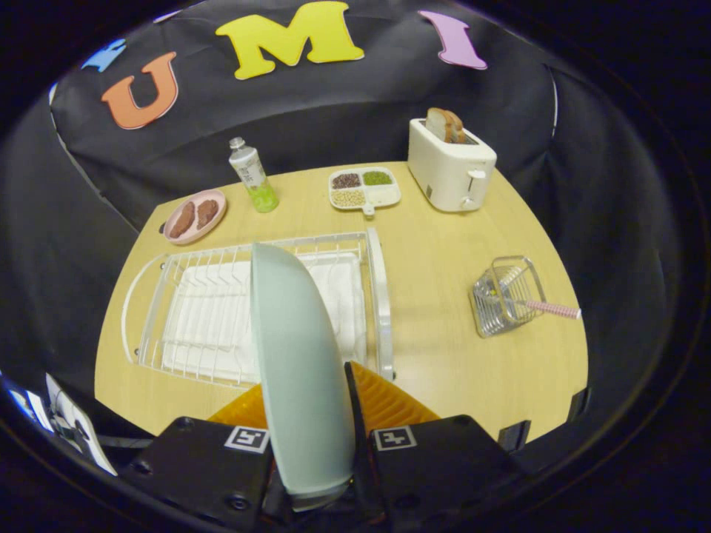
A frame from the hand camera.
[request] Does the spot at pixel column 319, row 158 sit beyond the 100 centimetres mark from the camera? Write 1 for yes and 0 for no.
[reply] 0
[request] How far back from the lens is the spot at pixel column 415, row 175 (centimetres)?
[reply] About 52.7 centimetres.
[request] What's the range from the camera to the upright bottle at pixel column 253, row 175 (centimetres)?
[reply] Its depth is about 42.2 centimetres.
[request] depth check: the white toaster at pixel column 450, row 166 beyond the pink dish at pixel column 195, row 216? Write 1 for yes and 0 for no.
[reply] 0
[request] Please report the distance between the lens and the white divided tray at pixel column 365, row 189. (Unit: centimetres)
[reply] Around 51.3 centimetres.
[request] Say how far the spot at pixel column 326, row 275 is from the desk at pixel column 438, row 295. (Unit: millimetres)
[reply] roughly 186 millimetres
